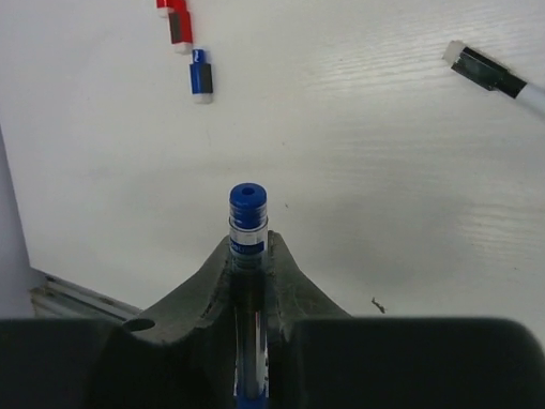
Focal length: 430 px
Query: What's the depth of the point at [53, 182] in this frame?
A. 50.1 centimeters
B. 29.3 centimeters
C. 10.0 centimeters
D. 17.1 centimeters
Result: A. 50.1 centimeters
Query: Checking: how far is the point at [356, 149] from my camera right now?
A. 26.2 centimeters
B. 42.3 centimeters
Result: A. 26.2 centimeters
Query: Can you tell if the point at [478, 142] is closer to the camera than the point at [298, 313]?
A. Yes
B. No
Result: B. No
